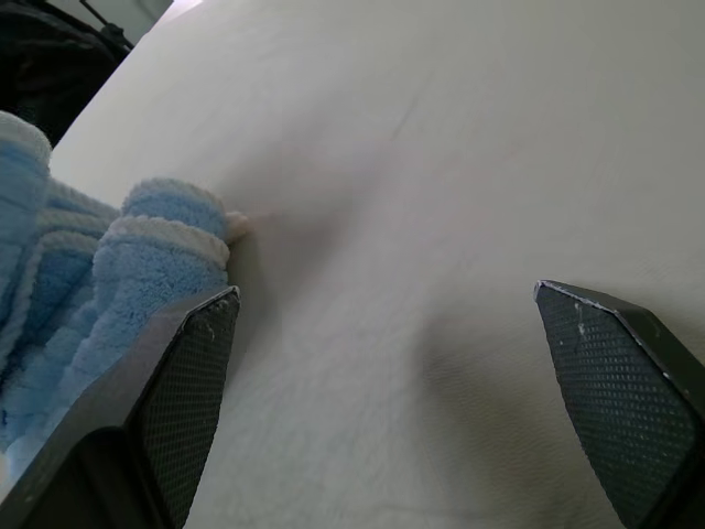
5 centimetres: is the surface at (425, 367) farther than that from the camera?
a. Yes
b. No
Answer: a. Yes
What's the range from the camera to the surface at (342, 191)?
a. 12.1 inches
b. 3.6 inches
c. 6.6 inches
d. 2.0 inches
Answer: c. 6.6 inches
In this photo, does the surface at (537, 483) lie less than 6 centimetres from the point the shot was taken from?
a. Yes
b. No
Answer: b. No
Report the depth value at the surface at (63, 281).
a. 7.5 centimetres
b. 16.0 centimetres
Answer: b. 16.0 centimetres
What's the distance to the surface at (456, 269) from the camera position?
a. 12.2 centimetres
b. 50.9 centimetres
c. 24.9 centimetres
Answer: a. 12.2 centimetres
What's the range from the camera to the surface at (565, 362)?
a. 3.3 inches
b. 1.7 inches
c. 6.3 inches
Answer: a. 3.3 inches
